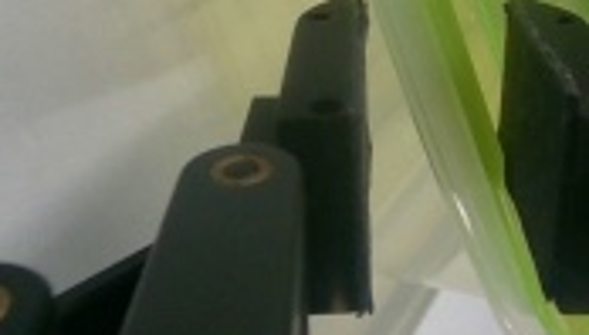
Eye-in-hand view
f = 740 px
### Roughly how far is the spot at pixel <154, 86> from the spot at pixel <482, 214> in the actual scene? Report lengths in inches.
2.3in

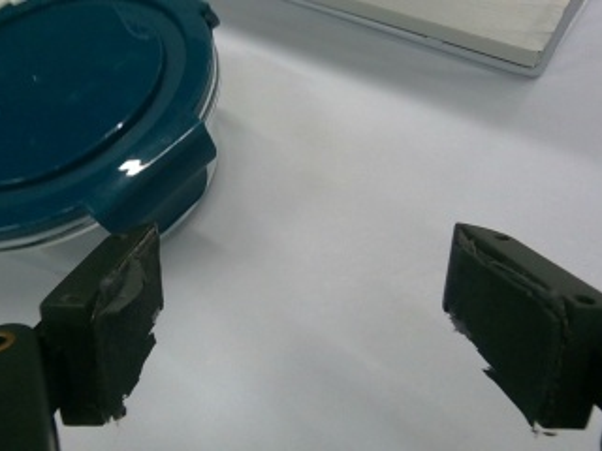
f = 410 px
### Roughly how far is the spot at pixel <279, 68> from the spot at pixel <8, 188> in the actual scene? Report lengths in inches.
6.8in

